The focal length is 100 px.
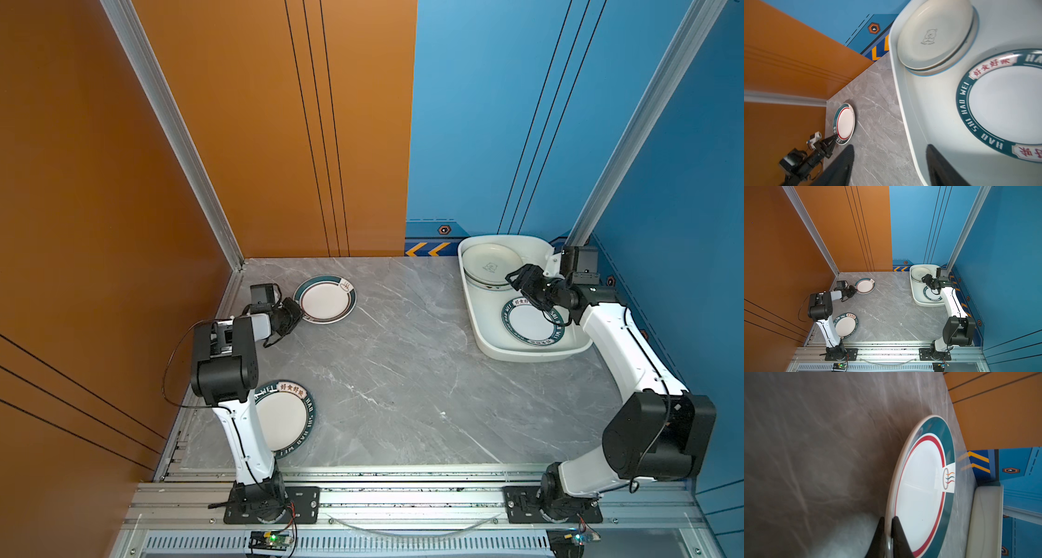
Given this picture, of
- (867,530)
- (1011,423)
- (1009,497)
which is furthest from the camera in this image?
(1009,497)

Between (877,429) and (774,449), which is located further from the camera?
(877,429)

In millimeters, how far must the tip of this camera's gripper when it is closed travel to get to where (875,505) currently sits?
23

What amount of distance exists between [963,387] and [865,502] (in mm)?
301

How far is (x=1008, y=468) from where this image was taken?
383 mm

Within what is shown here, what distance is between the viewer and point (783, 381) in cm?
6.1

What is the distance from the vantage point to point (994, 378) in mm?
202

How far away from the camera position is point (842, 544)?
0.088 metres

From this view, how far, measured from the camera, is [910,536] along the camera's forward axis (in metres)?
0.145

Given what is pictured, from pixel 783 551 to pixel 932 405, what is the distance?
241 mm

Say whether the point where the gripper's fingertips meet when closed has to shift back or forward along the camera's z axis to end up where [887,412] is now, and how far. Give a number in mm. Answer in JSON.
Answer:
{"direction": "forward", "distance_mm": 22}

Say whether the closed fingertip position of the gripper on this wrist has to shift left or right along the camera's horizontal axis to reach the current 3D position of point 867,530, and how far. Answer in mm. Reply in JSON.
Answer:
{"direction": "left", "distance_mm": 21}

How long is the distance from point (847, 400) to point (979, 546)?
57.3cm

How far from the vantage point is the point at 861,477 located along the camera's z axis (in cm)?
9.8

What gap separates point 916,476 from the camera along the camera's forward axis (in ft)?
0.486

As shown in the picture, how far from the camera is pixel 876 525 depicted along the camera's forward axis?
0.365 feet

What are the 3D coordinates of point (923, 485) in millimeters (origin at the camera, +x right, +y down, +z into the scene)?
(53, 32, 162)

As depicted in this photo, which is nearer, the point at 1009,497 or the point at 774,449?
the point at 774,449

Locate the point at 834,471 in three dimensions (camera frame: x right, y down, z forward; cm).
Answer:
(-4.3, 0.6, 8.2)

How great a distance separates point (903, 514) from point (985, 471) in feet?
1.648

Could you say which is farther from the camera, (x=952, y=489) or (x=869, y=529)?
(x=952, y=489)

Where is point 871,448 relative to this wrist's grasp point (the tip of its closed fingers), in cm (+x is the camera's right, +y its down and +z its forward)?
(-1.7, -6.4, 1.0)

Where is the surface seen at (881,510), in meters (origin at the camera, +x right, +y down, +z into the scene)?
(-0.009, 0.049, 0.115)

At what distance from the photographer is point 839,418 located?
8.3 cm

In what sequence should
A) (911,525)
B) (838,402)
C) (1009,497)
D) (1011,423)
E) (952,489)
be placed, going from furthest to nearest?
(1009,497)
(1011,423)
(952,489)
(911,525)
(838,402)

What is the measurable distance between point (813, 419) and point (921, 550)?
20.4cm
